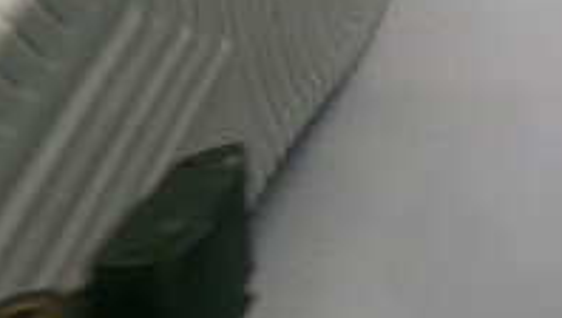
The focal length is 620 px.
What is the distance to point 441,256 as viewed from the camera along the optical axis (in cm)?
14.4

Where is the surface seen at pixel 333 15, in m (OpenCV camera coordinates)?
(0.014, -0.037, 0.159)

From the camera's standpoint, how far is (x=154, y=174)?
10.3 centimetres

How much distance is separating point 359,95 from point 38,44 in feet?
0.339

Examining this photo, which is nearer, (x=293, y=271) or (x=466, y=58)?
(x=293, y=271)

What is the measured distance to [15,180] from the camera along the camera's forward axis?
9.1cm

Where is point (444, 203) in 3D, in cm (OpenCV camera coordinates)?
(4.1, 1.1, 15.1)

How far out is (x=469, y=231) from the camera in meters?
0.145

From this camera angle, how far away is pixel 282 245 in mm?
157

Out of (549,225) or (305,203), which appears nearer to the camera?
(549,225)

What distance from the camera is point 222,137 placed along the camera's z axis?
4.98 inches

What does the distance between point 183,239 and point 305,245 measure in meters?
0.085

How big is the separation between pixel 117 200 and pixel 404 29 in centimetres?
11.6

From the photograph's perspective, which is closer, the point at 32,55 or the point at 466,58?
the point at 32,55

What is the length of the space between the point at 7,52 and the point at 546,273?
114 mm

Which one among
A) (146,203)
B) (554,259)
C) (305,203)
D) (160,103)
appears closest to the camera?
(146,203)

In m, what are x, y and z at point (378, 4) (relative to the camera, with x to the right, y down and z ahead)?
(0.030, -0.048, 0.187)

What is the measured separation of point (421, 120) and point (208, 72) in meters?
0.071

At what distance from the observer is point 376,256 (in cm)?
14.8

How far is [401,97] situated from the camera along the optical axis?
17.3 centimetres

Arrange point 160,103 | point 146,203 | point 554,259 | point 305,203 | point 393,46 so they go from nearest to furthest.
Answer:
point 146,203
point 160,103
point 554,259
point 305,203
point 393,46

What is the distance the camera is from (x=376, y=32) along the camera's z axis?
0.620 feet
